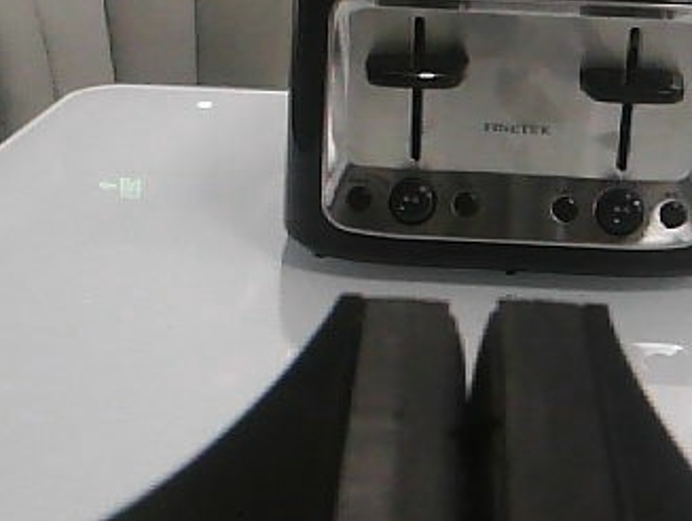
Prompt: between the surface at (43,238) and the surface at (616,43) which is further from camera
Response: the surface at (43,238)

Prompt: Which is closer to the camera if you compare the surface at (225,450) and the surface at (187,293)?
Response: the surface at (225,450)

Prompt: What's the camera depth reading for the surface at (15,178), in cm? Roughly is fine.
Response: 75 cm

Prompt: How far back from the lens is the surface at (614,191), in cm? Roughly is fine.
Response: 56 cm

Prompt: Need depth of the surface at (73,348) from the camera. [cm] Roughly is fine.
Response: 54 cm

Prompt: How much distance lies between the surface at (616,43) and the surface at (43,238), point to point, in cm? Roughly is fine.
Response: 36 cm

